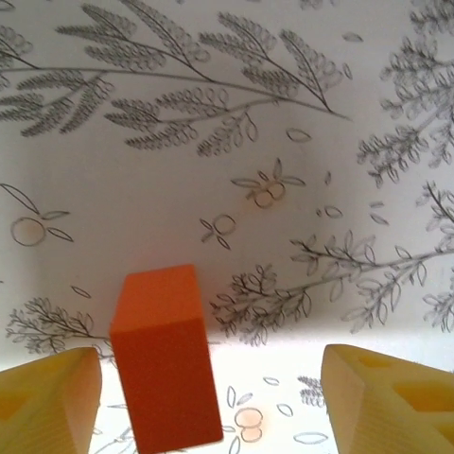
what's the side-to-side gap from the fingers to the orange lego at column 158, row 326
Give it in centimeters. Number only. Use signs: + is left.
1.1
